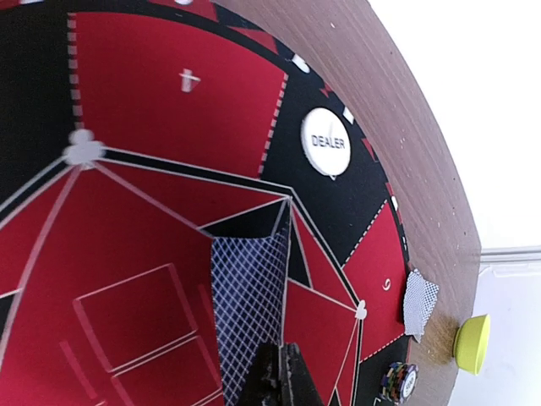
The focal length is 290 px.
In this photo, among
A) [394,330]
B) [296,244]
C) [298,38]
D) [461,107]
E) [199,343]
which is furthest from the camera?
[461,107]

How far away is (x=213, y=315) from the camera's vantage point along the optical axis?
0.128 meters

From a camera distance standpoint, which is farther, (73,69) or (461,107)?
(461,107)

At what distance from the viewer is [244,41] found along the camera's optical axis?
158 mm

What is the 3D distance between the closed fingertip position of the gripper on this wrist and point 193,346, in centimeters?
5.0

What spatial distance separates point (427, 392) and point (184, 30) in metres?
0.485

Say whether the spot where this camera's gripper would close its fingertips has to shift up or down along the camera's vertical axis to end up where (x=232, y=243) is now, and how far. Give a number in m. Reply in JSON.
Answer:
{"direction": "up", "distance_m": 0.034}

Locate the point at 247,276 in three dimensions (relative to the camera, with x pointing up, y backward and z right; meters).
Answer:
(-0.033, -0.121, -0.012)

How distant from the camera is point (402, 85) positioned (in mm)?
316

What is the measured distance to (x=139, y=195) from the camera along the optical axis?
0.113m

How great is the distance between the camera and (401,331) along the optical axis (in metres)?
0.247

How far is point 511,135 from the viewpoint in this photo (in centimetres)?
34.1

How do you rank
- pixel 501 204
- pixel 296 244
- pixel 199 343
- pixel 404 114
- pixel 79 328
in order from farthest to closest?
pixel 501 204 → pixel 404 114 → pixel 296 244 → pixel 199 343 → pixel 79 328

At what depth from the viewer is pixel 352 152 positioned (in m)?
0.214

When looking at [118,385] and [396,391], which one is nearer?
[118,385]

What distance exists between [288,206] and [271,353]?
0.096 meters

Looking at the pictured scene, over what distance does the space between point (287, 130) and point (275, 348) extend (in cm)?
12.6

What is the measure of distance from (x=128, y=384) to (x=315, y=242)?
0.132 metres

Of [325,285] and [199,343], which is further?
[325,285]

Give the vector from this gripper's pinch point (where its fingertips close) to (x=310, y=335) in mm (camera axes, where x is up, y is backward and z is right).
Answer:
(-31, -76, 21)

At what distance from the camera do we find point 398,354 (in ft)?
0.794

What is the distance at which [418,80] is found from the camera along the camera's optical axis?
364mm

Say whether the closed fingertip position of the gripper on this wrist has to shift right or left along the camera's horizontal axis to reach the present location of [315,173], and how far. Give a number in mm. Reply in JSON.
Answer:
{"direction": "right", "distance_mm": 25}

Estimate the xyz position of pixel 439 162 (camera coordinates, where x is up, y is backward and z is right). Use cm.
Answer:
(5.5, -37.2, 24.3)

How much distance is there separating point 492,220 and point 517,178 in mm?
139

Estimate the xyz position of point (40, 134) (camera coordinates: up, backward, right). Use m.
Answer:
(0.026, -0.086, -0.093)

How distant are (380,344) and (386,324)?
0.063 feet
